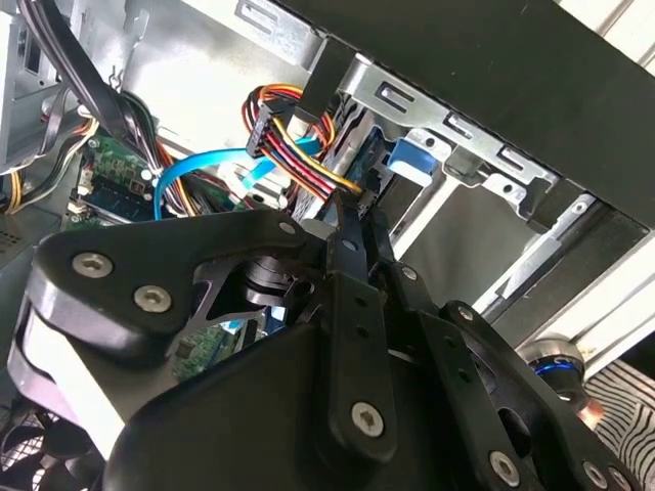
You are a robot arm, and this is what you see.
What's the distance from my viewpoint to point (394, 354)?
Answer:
9.4cm
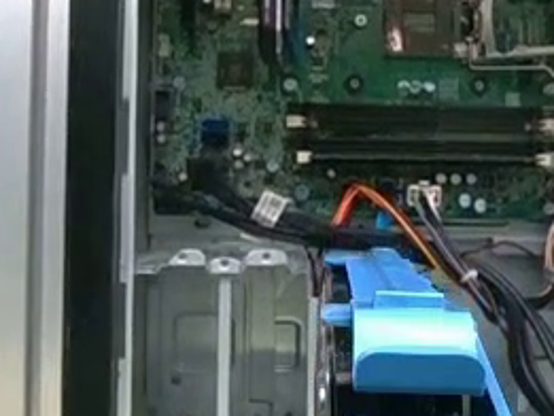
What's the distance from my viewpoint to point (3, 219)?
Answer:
53.1cm
